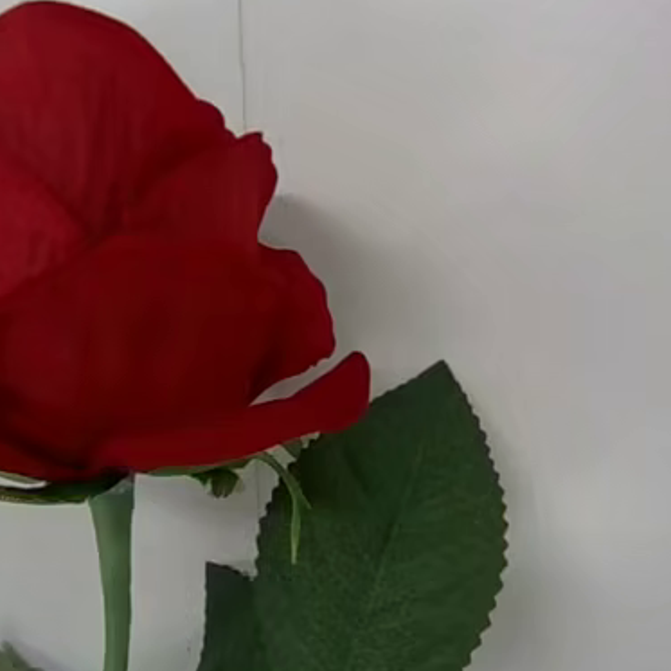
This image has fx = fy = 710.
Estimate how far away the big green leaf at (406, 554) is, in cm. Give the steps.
Physical size ≈ 5.0 cm
Opposite edges: (265, 636), (502, 500)
Apparent size = sqrt((502 - 265)^2 + (636 - 500)^2) = 273 px
Depth = focal length * physical size / apparent size = 710 * 5.0 / 273 = 13.0 cm
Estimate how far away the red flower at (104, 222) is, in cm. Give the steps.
Physical size ≈ 6.1 cm
Opposite edges: (104, 17), (104, 470)
Apparent size = 470 - 17 = 453 px
Depth = focal length * physical size / apparent size = 710 * 6.1 / 453 = 9.6 cm
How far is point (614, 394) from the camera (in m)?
0.142
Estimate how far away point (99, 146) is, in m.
0.095
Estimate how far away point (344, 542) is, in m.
0.126
